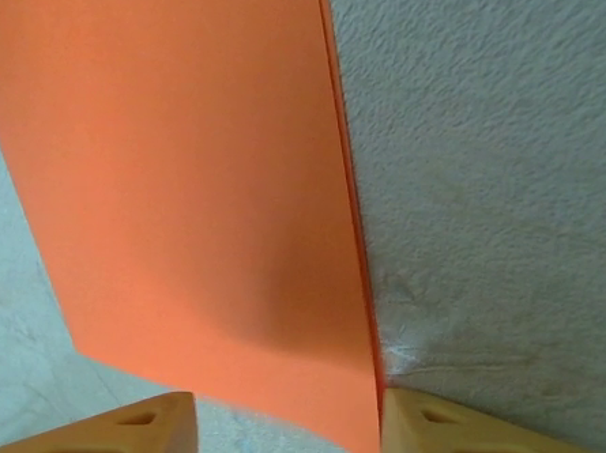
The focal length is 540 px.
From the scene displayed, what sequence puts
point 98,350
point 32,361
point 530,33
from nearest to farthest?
point 530,33 → point 98,350 → point 32,361

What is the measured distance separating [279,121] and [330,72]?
0.01 m

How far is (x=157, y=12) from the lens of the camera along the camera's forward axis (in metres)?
0.08

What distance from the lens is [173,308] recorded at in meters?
0.12

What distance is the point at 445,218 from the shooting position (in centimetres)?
7.0

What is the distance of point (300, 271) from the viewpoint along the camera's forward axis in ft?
0.30

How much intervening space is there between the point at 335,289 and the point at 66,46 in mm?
68

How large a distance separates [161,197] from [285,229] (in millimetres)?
30

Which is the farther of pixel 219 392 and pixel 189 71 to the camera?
pixel 219 392

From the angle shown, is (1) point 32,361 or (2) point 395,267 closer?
(2) point 395,267

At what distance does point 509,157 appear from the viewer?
62 mm

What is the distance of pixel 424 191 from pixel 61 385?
174 millimetres

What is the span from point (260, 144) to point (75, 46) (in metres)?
0.04

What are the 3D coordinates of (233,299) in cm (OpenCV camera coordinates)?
(-1.4, 1.5, 10.6)

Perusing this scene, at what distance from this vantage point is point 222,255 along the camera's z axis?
0.10 meters

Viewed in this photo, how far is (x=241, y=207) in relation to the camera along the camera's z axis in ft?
0.30

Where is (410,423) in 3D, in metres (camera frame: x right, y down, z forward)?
(0.016, 0.029, 0.079)

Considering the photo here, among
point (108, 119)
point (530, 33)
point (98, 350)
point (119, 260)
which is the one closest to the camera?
point (530, 33)

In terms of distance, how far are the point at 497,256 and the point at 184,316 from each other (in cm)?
7.4

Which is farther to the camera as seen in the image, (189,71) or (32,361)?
(32,361)

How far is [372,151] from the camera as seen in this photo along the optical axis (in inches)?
2.83

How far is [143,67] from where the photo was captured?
90 millimetres

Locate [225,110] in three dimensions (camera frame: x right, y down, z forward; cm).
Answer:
(-1.2, -1.8, 8.4)
